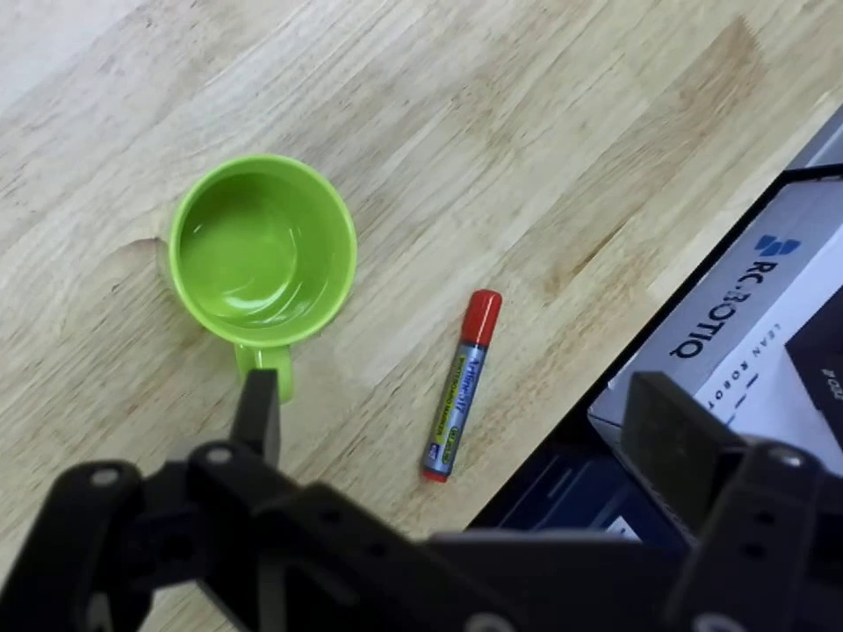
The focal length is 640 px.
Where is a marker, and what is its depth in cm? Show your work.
Pixel: (458, 385)
Edges: (432, 480), (489, 290)
Size in the image = √((489 − 432)² + (480 − 290)²) = 198 px
Actual size ≈ 12.8 cm
Depth = focal length × actual size ÷ size in the image = 640 × 12.8 ÷ 198 = 41.4 cm
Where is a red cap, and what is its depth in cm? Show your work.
Pixel: (480, 317)
Edges: (473, 343), (488, 289)
Size in the image = √((488 − 473)² + (343 − 289)²) = 56 px
Actual size ≈ 3.7 cm
Depth = focal length × actual size ÷ size in the image = 640 × 3.7 ÷ 56 = 42.3 cm
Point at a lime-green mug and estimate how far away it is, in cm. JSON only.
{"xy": [262, 249], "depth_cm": 37.4}
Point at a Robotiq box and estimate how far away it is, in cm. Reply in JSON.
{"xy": [727, 307], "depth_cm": 74.7}
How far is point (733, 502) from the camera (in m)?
0.095
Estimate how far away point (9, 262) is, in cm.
33.9
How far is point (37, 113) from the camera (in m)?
0.337
